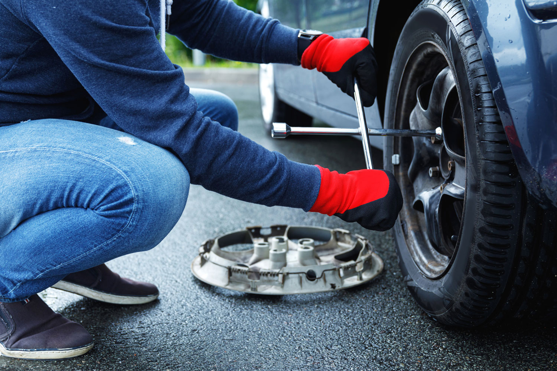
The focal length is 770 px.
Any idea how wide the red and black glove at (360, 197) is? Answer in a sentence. The red and black glove at (360, 197) has a width of 0.10 m.
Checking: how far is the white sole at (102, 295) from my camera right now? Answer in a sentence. From the lens, the white sole at (102, 295) is about 1.65 m away.
